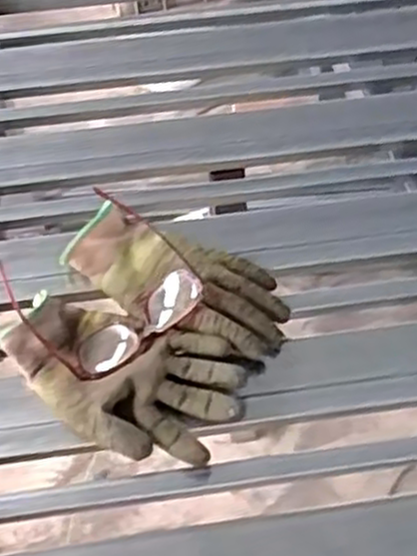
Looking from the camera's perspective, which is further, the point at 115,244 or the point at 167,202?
the point at 167,202

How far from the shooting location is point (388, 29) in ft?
3.390

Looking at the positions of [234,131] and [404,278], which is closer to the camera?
[404,278]

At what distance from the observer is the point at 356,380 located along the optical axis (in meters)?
0.754

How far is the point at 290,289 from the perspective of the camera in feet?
2.663

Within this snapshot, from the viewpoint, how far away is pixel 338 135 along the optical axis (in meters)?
0.922

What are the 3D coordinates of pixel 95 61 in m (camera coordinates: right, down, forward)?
(-0.154, -0.293, 1.016)

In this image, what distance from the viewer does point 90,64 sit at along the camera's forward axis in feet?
3.322

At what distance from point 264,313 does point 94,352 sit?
0.557 feet

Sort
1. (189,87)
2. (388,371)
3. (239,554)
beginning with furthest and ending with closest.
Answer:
(189,87), (388,371), (239,554)

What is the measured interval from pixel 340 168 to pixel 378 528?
40.6 cm

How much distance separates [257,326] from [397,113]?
1.208 feet

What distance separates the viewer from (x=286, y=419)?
74.5 cm

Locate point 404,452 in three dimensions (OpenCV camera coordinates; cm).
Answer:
(17.3, 15.1, 71.0)

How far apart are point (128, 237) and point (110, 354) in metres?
0.129

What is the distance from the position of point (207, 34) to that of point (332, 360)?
51.6 centimetres

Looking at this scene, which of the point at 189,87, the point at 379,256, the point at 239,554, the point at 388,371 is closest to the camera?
the point at 239,554

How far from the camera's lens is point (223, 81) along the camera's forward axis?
0.992m

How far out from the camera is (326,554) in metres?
0.669

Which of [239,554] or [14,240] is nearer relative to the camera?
[239,554]

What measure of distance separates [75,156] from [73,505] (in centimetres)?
40.7

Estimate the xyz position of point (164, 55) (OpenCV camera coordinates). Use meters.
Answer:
(-0.060, -0.302, 1.019)

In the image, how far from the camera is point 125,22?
1.059 metres
